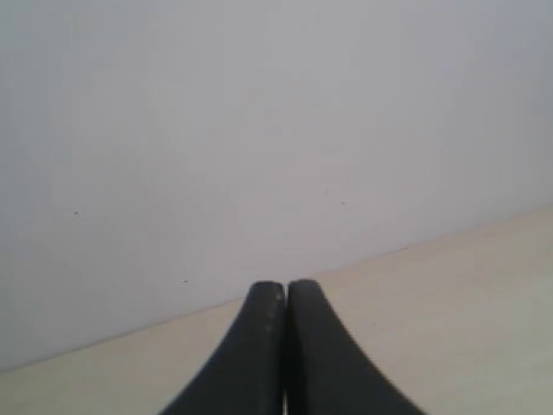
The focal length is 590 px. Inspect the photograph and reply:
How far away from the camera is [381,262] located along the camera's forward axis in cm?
69.9

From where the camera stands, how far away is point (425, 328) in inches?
21.64

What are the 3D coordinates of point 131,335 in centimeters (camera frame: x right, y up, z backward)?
(-17.5, -15.3, -73.0)

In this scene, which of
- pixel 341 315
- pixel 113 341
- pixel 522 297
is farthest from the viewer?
pixel 113 341

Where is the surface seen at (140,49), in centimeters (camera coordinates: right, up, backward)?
(-13.8, 16.1, -59.1)

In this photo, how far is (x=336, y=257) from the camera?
28.23 inches

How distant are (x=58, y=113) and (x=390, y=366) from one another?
0.413m

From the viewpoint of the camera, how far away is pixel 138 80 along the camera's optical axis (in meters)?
0.606

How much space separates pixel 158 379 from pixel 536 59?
20.38 inches

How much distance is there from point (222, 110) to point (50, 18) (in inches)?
7.49

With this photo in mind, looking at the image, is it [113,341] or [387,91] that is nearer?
[387,91]

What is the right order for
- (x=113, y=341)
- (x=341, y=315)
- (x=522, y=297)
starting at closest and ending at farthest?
1. (x=522, y=297)
2. (x=341, y=315)
3. (x=113, y=341)

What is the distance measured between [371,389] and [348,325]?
524 millimetres

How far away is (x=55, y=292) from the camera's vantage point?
713mm

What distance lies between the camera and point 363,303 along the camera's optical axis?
623mm

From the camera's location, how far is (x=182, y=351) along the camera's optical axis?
657 millimetres

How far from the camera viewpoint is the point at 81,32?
0.581m

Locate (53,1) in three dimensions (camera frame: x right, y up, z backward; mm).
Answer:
(-217, 200, -565)

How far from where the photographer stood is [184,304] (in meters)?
0.732

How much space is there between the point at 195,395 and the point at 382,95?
1.914ft

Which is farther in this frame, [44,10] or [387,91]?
[387,91]

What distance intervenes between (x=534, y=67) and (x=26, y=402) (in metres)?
0.650

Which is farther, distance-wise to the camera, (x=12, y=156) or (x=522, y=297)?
(x=12, y=156)
